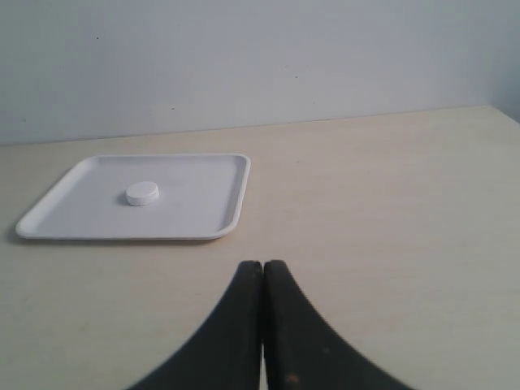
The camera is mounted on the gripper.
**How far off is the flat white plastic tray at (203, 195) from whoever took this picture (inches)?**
20.2 inches

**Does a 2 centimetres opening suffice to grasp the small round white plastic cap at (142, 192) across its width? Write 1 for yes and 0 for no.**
0

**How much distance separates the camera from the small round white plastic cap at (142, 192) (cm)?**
50.9 centimetres

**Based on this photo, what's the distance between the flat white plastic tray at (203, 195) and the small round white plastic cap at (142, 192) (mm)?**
77 millimetres

